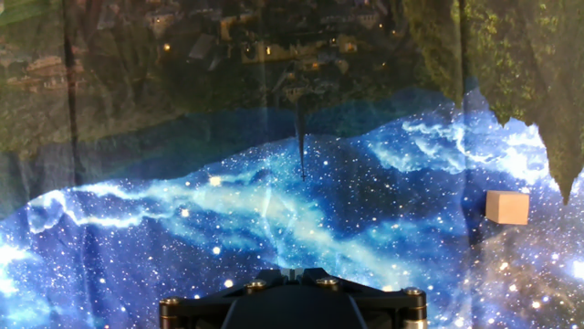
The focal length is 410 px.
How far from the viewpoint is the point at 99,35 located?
439mm

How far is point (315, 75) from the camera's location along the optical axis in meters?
0.435

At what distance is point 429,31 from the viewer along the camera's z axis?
0.427 m

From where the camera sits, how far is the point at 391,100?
1.426ft

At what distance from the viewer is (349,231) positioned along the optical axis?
0.448 metres

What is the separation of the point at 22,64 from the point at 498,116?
0.510 metres

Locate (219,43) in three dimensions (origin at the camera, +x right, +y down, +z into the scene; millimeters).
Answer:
(-80, -134, 436)

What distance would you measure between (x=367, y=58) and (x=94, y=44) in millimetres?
290

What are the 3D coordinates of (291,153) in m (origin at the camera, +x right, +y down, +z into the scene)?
(-0.004, -0.017, 0.443)

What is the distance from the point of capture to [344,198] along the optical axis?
446 mm

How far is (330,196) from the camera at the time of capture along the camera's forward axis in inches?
17.55

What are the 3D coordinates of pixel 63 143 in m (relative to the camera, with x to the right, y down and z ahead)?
(-0.252, -0.030, 0.450)

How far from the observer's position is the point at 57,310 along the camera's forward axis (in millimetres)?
466

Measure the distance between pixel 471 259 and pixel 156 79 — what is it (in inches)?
15.32

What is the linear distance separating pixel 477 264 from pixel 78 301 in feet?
1.454

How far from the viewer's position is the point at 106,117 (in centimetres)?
44.6

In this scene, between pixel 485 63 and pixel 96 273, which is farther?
pixel 96 273

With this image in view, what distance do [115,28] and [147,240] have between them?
22.9 cm

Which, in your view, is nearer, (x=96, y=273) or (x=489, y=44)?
(x=489, y=44)

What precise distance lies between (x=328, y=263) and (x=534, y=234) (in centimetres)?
22.1
